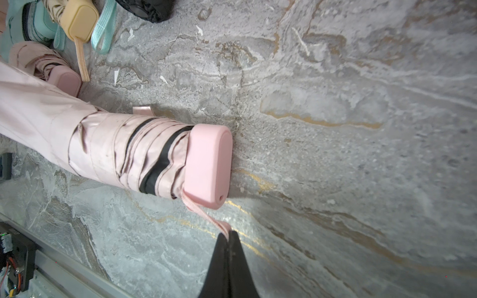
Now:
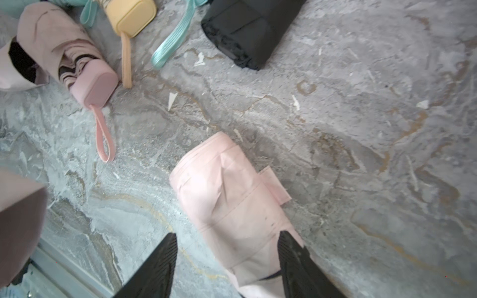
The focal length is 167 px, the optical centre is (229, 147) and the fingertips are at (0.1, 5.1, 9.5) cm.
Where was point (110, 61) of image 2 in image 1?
[75, 68]
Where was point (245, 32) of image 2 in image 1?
out of view
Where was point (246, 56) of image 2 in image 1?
[153, 10]
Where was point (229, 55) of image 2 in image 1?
[143, 15]
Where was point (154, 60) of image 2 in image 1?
[94, 46]
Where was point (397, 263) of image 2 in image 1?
[309, 134]
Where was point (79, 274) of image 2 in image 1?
[68, 264]
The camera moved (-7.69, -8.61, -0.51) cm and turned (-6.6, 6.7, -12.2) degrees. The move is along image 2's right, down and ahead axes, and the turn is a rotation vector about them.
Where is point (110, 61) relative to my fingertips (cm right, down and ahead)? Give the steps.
In image 1: (75, 68)
Lens distortion: small
With the camera's turn undone = (75, 68) rotated by (6.6, -6.7, 12.2) degrees = (47, -10)
Disparity in y = -10 - 61 = -71 px
Pixels from centre = -10 - 147 = -157 px
Depth = (focal length * move down - pixels from centre * move ahead) / disparity = (167 * (-8.61) - (-157) * (-0.51)) / (-71) = (-1437.87 - 80.07) / (-71) = -1517.94 / (-71) = 21.4 cm
Right of the camera ≈ -15.3 cm
Down from the camera ≈ -10.2 cm
From the fingertips = (right, down, depth) - fingertips = (-15.3, -10.2, 21.4) - (0.1, 5.1, 9.5) = (-15.4, -15.3, 11.9) cm
Between the fingers? no
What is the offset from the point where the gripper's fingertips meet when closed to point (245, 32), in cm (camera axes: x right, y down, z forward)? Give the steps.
In image 1: out of view, so can't triangulate
Depth ≈ 12.2 cm
Right of the camera ≈ 1.2 cm
Down from the camera ≈ -7.8 cm
From the fingertips = (right, down, depth) - fingertips = (1.2, -7.8, 12.2) - (0.1, 5.1, 9.5) = (1.1, -12.9, 2.7) cm
Between the fingers? no
